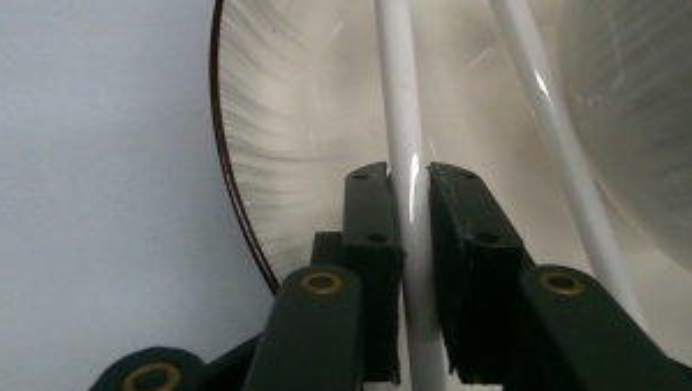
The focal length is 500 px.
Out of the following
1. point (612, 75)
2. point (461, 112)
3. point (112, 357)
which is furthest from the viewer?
point (461, 112)

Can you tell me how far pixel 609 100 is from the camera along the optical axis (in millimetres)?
89

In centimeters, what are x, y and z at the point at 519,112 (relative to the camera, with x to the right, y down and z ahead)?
(4.8, -2.3, 13.7)

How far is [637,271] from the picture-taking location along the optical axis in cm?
13.0

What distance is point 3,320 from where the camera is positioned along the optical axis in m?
0.11

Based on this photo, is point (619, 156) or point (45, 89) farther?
point (45, 89)

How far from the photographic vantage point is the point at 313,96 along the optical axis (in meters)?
0.12

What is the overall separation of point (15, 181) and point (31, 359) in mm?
39

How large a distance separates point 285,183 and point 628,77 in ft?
0.23

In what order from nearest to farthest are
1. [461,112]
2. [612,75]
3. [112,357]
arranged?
[612,75]
[112,357]
[461,112]

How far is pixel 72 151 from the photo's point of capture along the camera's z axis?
118mm

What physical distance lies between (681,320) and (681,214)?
5.6cm

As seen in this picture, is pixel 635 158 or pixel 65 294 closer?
pixel 635 158

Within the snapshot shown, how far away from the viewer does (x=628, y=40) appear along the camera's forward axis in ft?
0.27

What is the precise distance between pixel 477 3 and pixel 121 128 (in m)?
0.10

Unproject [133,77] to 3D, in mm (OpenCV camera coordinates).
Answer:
(-52, -29, 125)

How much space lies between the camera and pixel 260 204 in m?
0.10

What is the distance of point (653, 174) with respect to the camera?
86 millimetres

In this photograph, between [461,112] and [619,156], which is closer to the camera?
[619,156]

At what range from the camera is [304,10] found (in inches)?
4.86

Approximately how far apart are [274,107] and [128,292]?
0.05 meters

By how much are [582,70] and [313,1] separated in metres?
0.07

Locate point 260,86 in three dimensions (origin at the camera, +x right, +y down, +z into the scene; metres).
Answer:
(-0.019, -0.024, 0.110)
